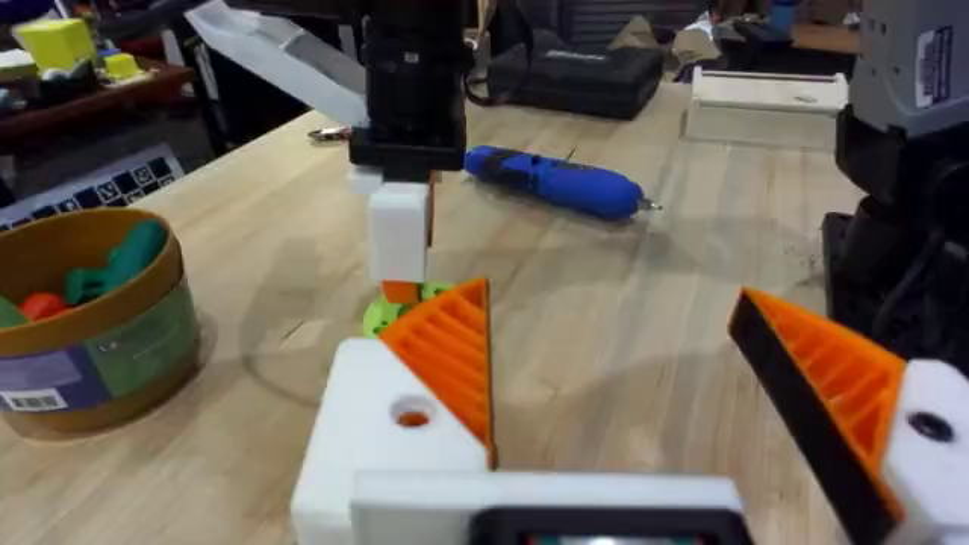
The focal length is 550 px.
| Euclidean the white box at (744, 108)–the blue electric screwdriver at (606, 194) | 280 mm |
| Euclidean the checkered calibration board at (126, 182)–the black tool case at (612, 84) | 1391 mm |
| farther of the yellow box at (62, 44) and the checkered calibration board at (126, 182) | the checkered calibration board |
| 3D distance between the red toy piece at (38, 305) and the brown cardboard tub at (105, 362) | 78 mm |
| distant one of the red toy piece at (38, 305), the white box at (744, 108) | the white box |
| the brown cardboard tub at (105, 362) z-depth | 333 mm |
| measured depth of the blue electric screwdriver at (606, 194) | 530 mm |
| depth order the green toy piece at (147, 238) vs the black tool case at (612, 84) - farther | the black tool case |
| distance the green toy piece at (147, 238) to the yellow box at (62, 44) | 1277 mm |
